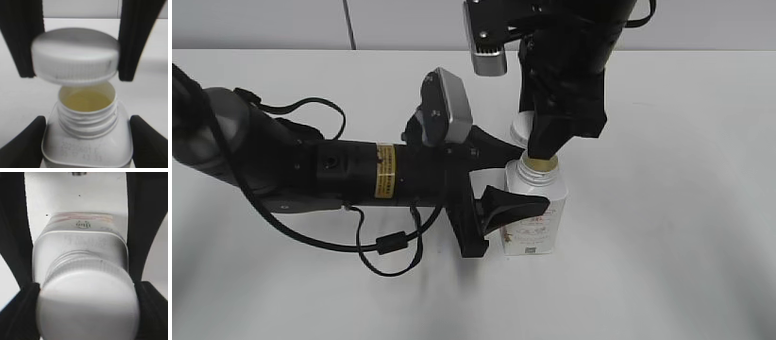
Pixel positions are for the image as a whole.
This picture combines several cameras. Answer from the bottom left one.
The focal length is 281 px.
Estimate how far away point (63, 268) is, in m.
0.10
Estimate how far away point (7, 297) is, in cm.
26.5
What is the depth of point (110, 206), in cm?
25.2
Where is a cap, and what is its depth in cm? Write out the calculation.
Location: (86, 312)
Edge pixels: (40, 290), (137, 329)
Apparent size = sqrt((137 - 40)^2 + (329 - 290)^2) = 105 px
Actual size: about 3.8 cm
Depth = focal length * actual size / apparent size = 281 * 3.8 / 105 = 10.2 cm
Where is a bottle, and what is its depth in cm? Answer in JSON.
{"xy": [78, 238], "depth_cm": 16.0}
